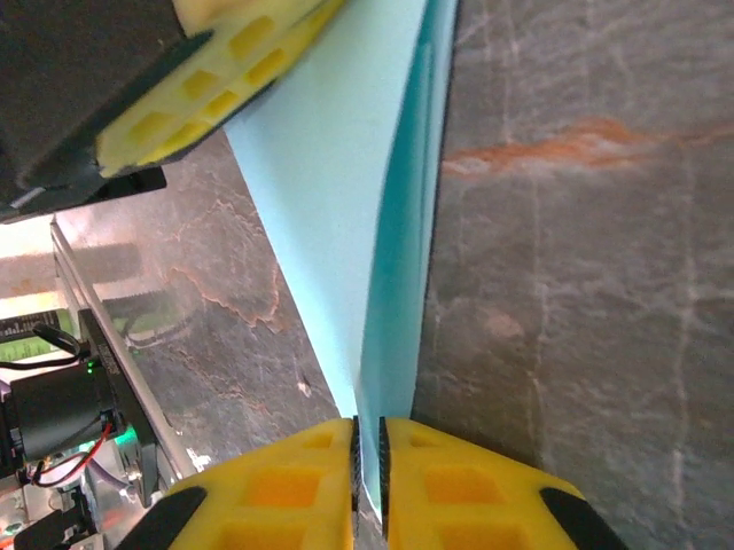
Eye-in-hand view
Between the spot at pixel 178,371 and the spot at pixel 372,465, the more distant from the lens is the spot at pixel 178,371.
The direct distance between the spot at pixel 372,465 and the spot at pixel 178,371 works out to 15.8 centimeters.
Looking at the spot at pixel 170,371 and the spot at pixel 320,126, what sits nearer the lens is the spot at pixel 320,126.
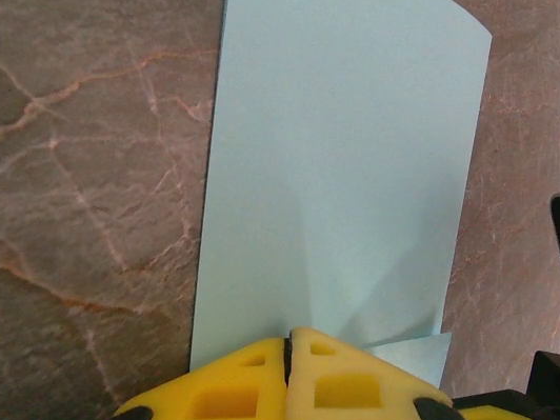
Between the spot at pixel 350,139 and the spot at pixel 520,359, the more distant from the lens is the spot at pixel 520,359.
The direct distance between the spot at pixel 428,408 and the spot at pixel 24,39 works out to 7.7 centimeters.
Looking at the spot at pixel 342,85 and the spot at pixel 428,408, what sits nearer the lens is the spot at pixel 428,408.
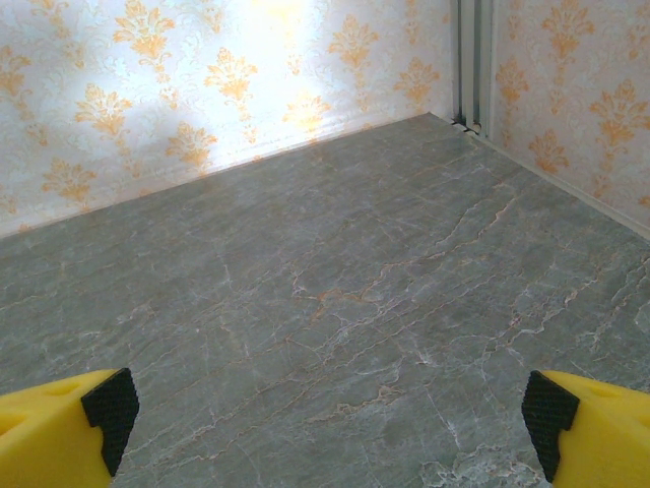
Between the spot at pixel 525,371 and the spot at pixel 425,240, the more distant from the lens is the spot at pixel 425,240.
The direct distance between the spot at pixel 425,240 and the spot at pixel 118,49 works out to 35.8 centimeters.
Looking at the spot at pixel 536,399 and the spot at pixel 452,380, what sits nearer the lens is the spot at pixel 536,399.
